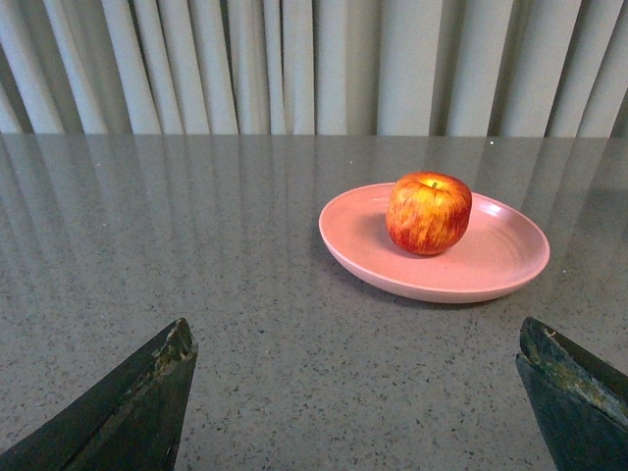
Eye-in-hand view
Prompt: Answer false or true: in the wrist camera view, the gripper is to the right of the apple.
Response: false

Prompt: To centre the apple in the photo, should the camera be panned right or left?
Response: right

Prompt: Moving the plate at column 500, row 254 which way, left or right, would make it less off-centre in the picture?
Response: left

